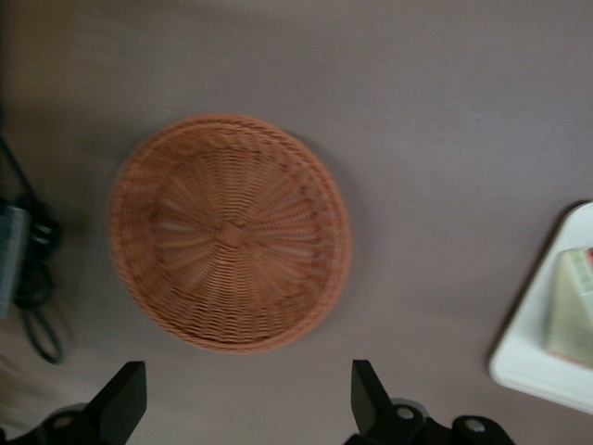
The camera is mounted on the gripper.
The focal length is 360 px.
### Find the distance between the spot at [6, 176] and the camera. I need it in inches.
19.0 inches

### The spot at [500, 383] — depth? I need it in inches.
19.0 inches

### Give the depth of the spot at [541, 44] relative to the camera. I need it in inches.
15.4 inches

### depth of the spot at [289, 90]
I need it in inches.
16.8 inches

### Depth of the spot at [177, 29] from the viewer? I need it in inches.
16.7 inches

